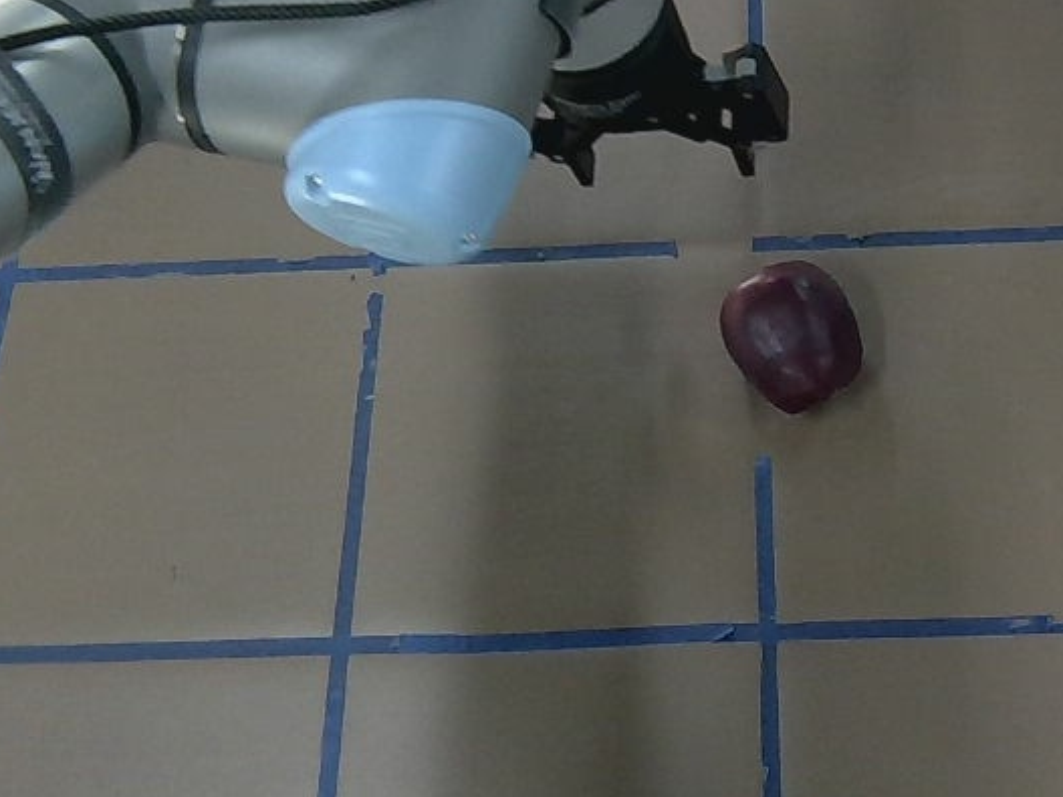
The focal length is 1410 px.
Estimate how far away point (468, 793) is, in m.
0.758
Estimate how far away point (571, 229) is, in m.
0.895
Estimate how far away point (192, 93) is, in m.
0.497
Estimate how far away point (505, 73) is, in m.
0.494
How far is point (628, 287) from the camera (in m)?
0.881
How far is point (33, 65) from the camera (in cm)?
45.3
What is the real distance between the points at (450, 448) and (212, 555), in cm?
15.0
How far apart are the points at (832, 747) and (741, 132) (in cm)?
33.3
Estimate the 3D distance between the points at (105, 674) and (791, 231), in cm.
47.6
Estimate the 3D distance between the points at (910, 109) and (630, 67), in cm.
32.8
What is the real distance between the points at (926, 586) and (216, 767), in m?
0.403
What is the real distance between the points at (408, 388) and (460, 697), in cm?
18.9
